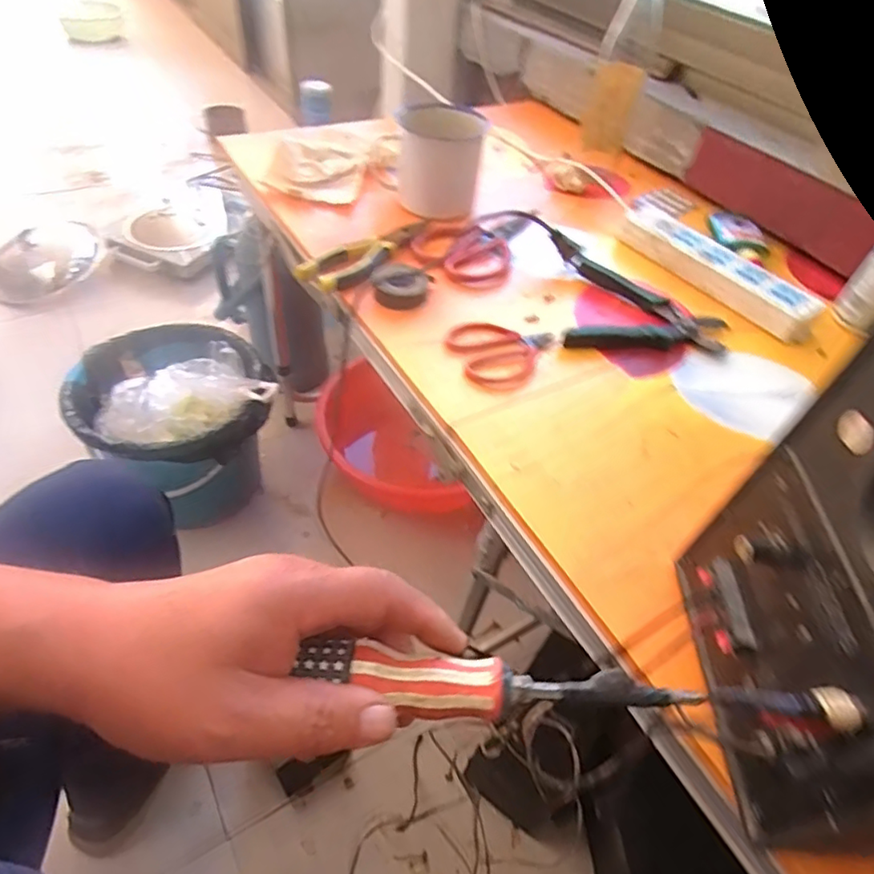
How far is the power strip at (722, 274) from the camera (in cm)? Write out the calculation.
Edges: (625, 218), (812, 328)
Physical span ~ 23.5 cm
Span in the image = sqrt((812 - 625)**2 + (328 - 218)**2) = 217 px
Focal length ~ 580 px
Distance from the camera = focal length * physical span / span in the image = 580 * 23.5 / 217 = 62.8 cm
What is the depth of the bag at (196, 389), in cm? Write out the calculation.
Edges: (104, 442), (268, 381)
Physical span ~ 26.6 cm
Span in the image = sqrt((268 - 104)**2 + (442 - 381)**2) = 175 px
Distance from the camera = focal length * physical span / span in the image = 580 * 26.6 / 175 = 88.2 cm
